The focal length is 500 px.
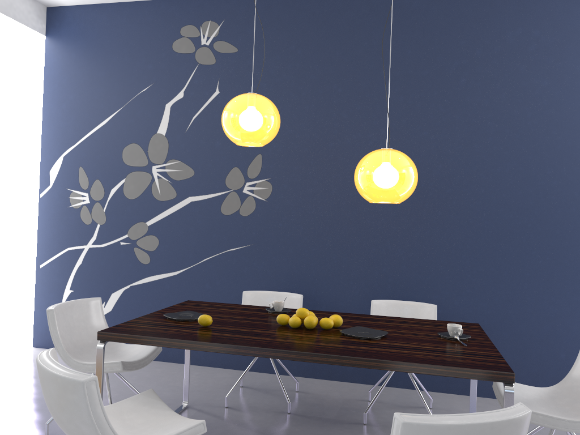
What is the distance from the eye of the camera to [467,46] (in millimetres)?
4230

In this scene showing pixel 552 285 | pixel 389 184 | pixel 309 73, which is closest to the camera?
pixel 389 184

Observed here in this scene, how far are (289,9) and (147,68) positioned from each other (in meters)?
1.48

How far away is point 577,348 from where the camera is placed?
4.01 metres

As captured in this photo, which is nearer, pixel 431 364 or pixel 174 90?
pixel 431 364

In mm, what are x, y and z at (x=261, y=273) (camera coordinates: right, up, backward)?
(-263, -517, -4612)

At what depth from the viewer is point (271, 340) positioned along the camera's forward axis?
259cm

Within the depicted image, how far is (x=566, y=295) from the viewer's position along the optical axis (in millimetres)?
4032

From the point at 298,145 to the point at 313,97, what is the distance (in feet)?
1.48

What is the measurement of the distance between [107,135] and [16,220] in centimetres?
138

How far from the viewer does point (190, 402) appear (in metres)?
3.79

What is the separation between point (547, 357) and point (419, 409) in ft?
3.81

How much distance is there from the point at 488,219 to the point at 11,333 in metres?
4.85

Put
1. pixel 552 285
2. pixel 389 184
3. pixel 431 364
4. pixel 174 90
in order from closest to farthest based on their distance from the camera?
pixel 431 364 → pixel 389 184 → pixel 552 285 → pixel 174 90

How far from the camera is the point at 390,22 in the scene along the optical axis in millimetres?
4377

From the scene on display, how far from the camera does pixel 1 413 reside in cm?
346

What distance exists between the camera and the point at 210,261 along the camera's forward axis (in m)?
4.72

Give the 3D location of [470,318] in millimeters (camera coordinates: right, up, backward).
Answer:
(1506, -840, -4194)

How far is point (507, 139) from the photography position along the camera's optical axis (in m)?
4.15

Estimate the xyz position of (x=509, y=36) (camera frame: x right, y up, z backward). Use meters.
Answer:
(1.82, 1.50, -4.16)

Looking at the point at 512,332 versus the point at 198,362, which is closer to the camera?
the point at 512,332

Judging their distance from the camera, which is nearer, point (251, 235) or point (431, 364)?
point (431, 364)

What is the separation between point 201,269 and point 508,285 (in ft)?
8.87
